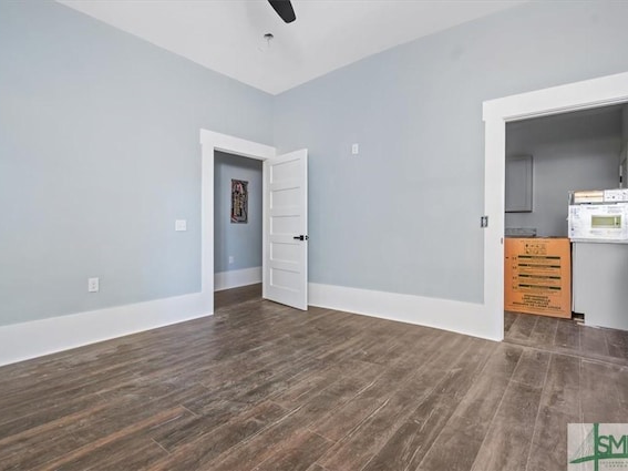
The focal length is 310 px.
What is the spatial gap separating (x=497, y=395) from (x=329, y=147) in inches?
124

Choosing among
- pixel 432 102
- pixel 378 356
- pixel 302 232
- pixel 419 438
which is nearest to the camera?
pixel 419 438

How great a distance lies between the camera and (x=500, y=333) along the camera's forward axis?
2.69m

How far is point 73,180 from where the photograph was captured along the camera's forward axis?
2.80 meters

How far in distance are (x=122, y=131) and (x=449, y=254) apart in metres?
3.43

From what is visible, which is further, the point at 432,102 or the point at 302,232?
the point at 302,232

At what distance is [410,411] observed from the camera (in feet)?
5.49

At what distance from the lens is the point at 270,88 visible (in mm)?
4355

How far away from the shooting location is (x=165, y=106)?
3378 millimetres

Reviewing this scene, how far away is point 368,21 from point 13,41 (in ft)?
9.59

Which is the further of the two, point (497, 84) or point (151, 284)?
point (151, 284)

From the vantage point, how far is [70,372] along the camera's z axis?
228cm

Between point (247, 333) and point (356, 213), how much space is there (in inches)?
71.7

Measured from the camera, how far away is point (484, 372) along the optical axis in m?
2.10

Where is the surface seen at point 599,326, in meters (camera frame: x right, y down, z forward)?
(2.99, 0.95, 3.08)

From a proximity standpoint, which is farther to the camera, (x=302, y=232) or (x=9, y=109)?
(x=302, y=232)

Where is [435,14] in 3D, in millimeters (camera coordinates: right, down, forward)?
(1120, -2016, 2761)

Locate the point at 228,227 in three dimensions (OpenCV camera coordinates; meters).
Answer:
(-1.49, -0.13, 5.47)

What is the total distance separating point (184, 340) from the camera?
2876 millimetres

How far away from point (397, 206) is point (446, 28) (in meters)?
1.80

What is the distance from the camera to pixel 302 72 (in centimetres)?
390

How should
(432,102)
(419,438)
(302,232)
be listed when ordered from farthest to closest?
(302,232) → (432,102) → (419,438)

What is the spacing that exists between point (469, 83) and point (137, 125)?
130 inches
